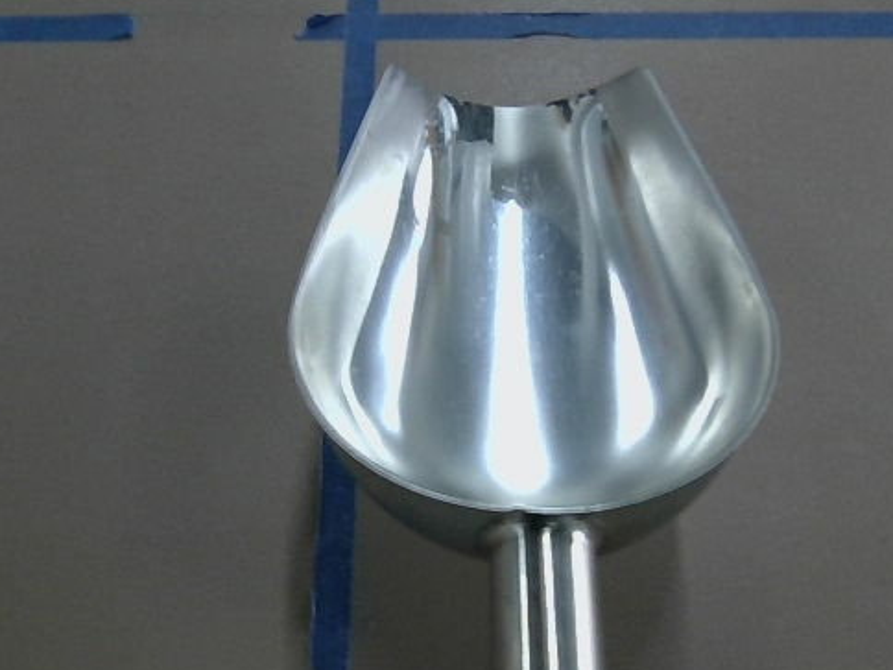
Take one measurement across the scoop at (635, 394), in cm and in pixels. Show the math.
Actual size ≈ 8.5 cm
Opposite edges: (387, 507), (775, 331)
Apparent size = √((775 − 387)² + (507 − 331)²) = 426 px
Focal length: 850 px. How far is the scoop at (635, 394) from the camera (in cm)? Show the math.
Distance = focal length × actual size / apparent size = 850 × 8.5 / 426 = 17.0 cm
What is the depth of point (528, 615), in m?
0.131
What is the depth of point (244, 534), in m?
0.220
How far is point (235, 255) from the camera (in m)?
0.246
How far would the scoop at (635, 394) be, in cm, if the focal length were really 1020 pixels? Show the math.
Distance = focal length × actual size / apparent size = 1020 × 8.5 / 426 = 20.4 cm
